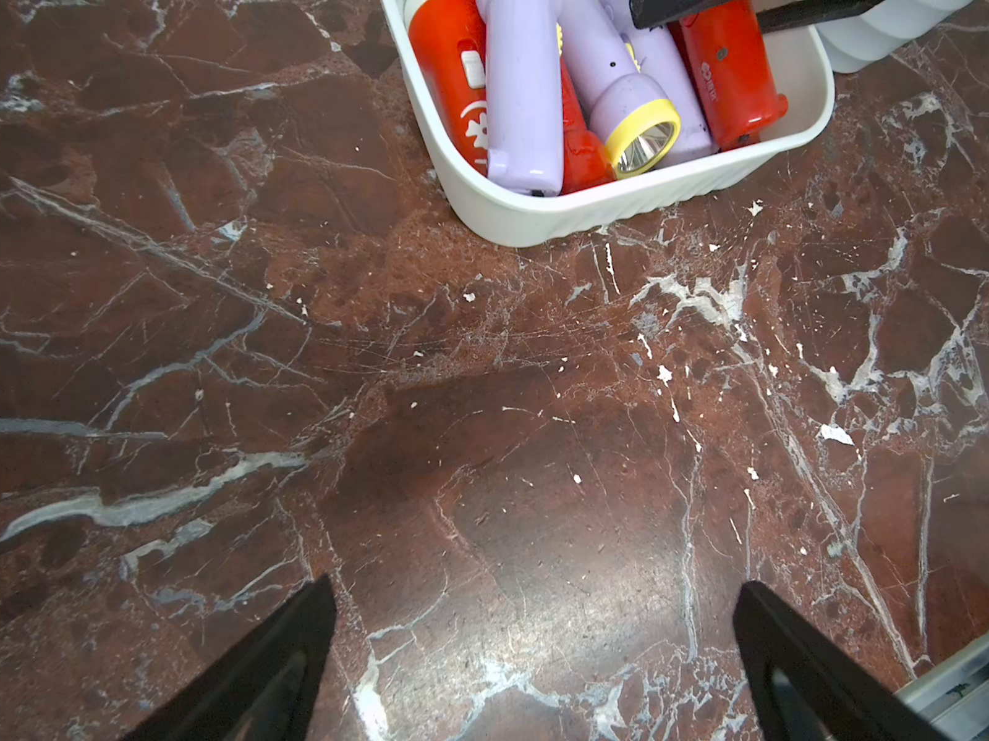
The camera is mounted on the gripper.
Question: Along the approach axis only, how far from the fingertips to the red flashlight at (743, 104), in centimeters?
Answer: It's 21.0cm.

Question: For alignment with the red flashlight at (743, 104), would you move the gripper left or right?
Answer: Right, I think.

